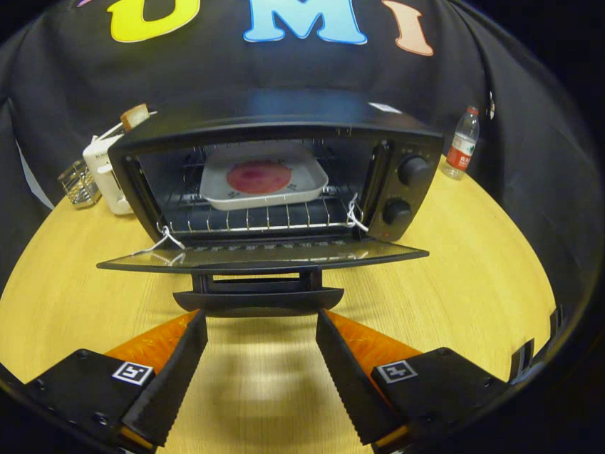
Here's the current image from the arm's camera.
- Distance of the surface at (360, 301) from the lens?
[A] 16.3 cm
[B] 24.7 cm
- [B] 24.7 cm
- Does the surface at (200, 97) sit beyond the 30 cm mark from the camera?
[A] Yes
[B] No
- [A] Yes
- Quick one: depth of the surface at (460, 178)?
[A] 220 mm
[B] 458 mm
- [B] 458 mm
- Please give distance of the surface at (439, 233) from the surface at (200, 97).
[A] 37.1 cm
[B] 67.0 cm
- [B] 67.0 cm
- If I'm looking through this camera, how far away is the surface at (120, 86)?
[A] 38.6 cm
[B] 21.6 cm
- [A] 38.6 cm
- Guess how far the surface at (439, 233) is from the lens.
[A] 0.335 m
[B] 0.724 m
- [A] 0.335 m
